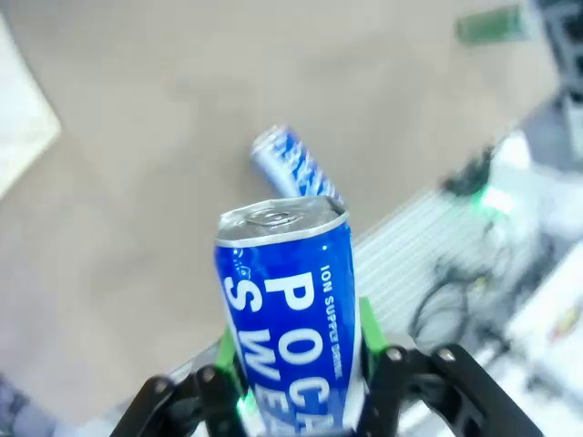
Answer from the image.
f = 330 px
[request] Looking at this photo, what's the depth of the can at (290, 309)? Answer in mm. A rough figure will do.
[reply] It's 98 mm away.
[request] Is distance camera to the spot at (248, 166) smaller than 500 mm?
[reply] yes
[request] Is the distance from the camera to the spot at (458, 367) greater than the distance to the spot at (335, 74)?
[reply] no
